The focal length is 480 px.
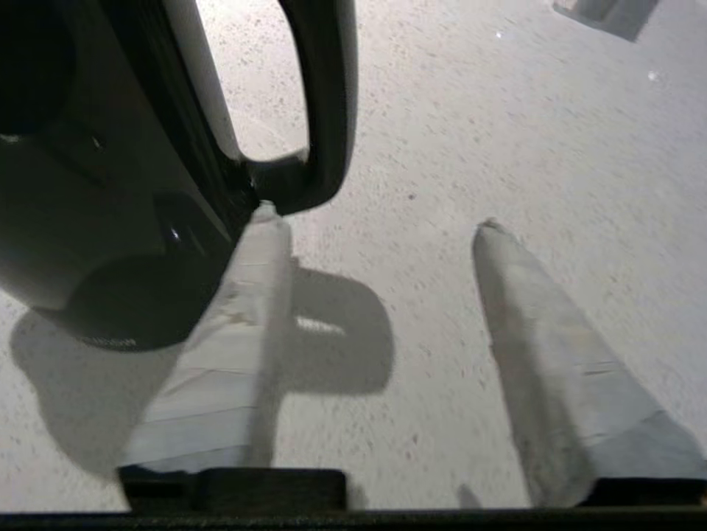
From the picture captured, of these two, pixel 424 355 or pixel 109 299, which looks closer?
pixel 109 299

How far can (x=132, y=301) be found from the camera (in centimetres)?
20.0

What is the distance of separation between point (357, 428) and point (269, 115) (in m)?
0.219

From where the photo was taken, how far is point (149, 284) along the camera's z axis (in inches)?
7.61

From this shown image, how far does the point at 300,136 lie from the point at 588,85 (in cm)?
22.6

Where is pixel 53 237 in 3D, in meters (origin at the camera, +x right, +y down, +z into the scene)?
(-0.099, -0.009, 0.153)

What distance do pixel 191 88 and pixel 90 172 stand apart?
0.039 meters

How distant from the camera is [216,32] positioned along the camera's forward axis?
14.35 inches

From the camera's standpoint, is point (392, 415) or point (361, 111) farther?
point (361, 111)

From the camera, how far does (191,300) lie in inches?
8.57

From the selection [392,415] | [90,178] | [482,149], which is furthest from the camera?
[482,149]

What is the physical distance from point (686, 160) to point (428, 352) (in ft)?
0.800

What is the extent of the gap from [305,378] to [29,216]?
162 mm

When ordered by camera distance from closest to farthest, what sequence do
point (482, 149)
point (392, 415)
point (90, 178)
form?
1. point (90, 178)
2. point (392, 415)
3. point (482, 149)

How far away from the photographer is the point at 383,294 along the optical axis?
0.287 meters

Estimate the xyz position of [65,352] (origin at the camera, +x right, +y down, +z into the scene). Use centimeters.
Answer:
(-16.1, 4.9, 25.9)

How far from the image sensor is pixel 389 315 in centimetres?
28.2

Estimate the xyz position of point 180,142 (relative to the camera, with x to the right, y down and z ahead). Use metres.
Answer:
(-0.055, -0.039, 0.150)

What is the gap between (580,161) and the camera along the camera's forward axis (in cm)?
33.7

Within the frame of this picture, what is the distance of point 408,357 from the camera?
0.272 meters

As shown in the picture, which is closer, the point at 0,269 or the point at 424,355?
the point at 0,269

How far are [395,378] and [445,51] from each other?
10.14 inches

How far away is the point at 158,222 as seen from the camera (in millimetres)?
168
